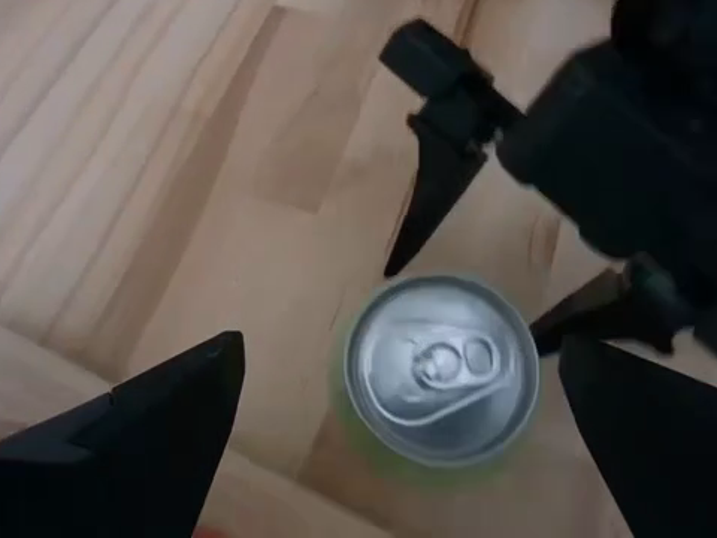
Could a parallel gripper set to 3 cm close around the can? No.
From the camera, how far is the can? 13 cm.
